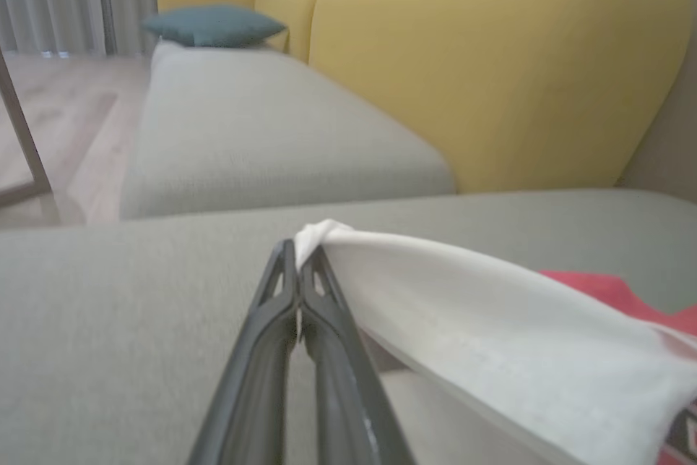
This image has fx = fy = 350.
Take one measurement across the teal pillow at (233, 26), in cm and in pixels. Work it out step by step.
Physical size ≈ 63.9 cm
Edge pixels: (143, 26), (284, 26)
Size in pixels = 284 - 143 = 141 px
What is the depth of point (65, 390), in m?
0.185
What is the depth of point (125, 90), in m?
2.166
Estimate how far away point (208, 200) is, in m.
0.500
